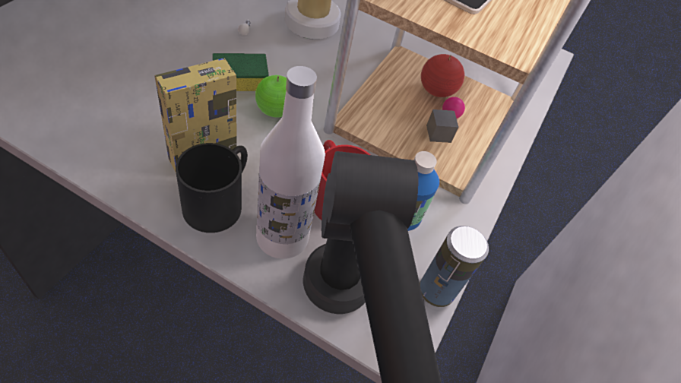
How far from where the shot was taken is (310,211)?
0.667 m

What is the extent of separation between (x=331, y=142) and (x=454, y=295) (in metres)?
0.281

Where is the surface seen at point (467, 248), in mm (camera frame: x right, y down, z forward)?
(153, 69, 626)

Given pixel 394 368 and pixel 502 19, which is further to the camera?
pixel 502 19

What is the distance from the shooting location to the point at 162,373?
4.664ft

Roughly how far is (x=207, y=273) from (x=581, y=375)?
620mm

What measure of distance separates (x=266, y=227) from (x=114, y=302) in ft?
3.442

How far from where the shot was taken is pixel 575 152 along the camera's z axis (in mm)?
2221

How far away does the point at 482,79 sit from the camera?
1049mm

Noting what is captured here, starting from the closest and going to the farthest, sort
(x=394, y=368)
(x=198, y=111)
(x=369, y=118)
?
(x=394, y=368), (x=198, y=111), (x=369, y=118)

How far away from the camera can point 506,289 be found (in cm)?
175.2

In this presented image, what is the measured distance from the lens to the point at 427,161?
70.6 centimetres

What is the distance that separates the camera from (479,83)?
101.1 cm

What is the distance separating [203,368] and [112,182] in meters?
0.851

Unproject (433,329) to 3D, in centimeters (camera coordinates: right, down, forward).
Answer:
(12.6, 18.7, 70.2)

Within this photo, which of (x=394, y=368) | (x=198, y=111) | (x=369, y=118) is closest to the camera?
(x=394, y=368)

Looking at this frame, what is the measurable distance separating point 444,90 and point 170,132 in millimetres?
481

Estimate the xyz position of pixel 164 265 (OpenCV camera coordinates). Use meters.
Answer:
(-0.549, 0.231, 1.615)

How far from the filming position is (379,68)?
991mm

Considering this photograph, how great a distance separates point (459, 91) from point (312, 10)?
32.6 cm

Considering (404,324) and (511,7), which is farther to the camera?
(511,7)

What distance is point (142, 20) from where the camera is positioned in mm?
997
